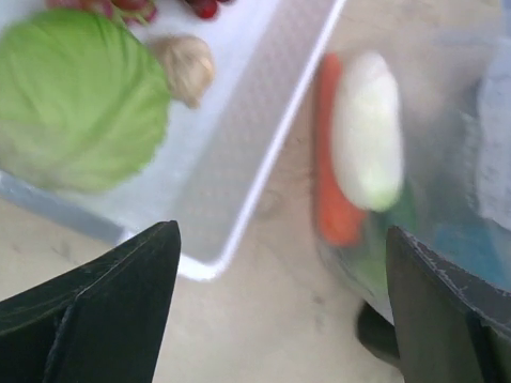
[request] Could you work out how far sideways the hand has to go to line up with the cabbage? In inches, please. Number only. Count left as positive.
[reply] 4.2
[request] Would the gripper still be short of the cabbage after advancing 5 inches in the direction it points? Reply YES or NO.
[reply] NO
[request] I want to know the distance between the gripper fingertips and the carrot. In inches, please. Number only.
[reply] 9.6
